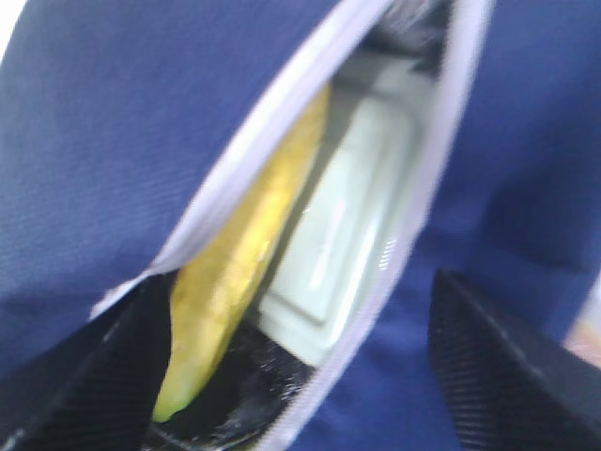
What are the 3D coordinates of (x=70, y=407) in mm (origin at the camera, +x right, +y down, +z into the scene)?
(-35, 30, 71)

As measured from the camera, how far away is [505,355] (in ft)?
0.27

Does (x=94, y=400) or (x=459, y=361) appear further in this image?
(x=459, y=361)

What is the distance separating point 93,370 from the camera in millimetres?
79

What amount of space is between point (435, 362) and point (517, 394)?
0.04 metres

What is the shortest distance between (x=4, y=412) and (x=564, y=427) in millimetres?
77

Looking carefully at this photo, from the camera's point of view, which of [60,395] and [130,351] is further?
[130,351]

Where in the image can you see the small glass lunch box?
(352, 236)

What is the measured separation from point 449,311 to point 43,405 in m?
0.08

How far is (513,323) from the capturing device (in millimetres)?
92

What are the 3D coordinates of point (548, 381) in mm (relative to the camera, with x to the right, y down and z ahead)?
(38, 27, 72)

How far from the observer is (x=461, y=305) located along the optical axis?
10.0cm

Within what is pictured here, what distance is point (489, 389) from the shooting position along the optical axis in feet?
0.29

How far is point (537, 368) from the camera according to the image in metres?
0.08

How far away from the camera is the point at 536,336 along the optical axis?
0.287 feet

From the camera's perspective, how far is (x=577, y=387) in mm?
71

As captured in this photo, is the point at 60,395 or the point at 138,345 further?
the point at 138,345
